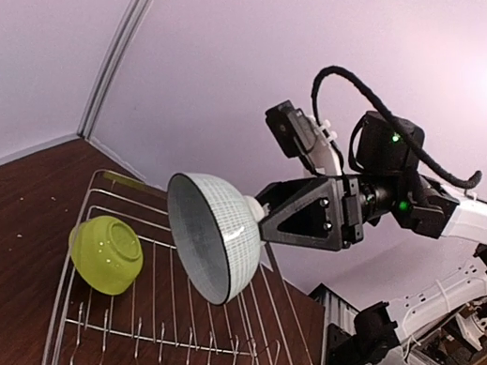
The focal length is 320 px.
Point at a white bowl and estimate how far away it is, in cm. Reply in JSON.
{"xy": [218, 205], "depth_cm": 22.3}
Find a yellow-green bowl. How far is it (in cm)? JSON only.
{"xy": [107, 256], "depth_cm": 36.8}
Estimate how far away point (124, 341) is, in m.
0.379
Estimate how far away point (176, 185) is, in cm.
26.8
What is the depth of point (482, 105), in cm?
45.4
